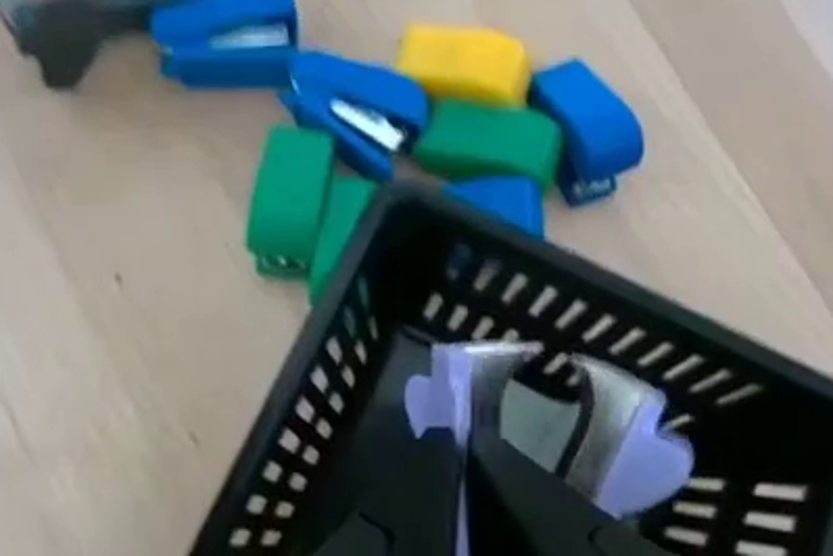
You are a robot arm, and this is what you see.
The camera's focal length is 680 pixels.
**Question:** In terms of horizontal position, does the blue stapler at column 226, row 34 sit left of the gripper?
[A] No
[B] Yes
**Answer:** [B] Yes

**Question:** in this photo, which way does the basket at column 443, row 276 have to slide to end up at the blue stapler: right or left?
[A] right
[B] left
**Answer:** [B] left

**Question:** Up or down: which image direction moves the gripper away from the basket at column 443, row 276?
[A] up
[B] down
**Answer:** [B] down

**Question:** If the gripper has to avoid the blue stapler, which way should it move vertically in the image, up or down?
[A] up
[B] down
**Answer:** [B] down

